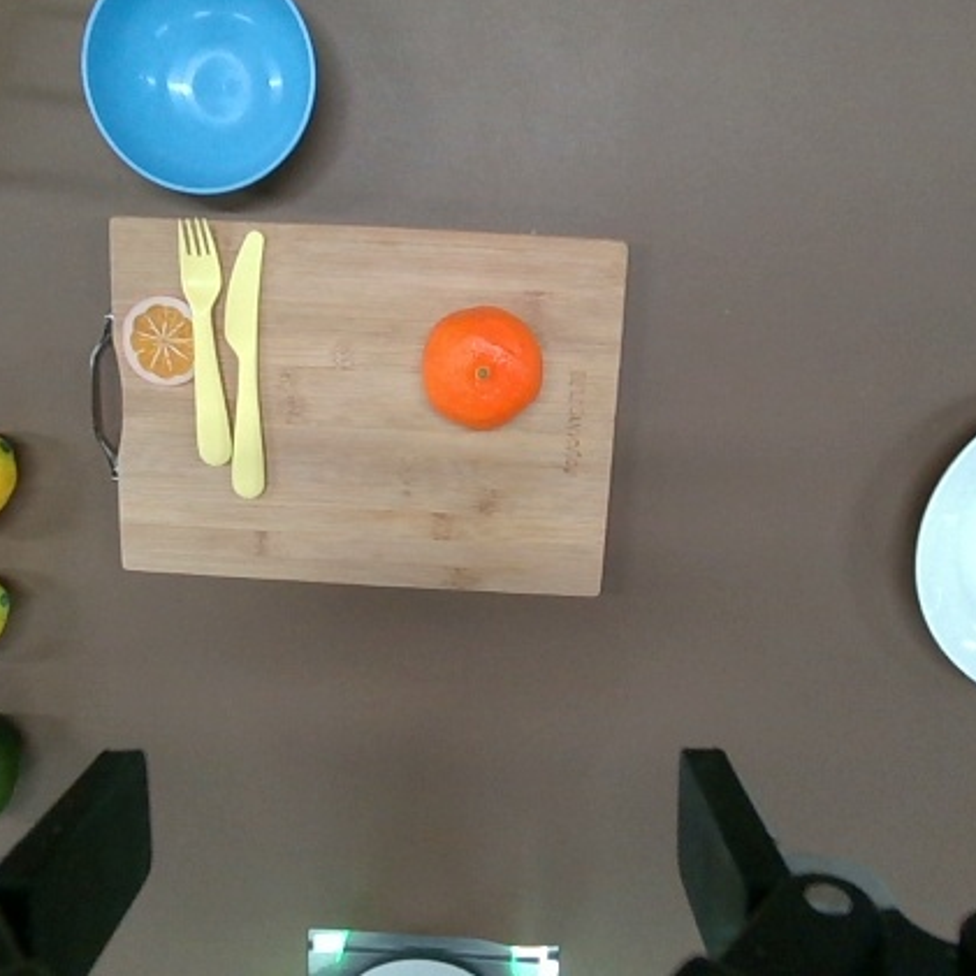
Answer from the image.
Question: Alignment to the orange at [483, 360], two components please: lateral and vertical.
Answer: Right by 15 mm; up by 70 mm

Question: Sideways, where's the cutting board at [385, 494] compared to the fingertips?
Answer: Left by 49 mm

Question: How far forward along the gripper's pointing direction does the cutting board at [385, 494] sit relative to the gripper's fingertips?
Answer: 441 mm

Question: Tell me how much farther the gripper must advance to line up with the orange at [483, 360].
Answer: 369 mm

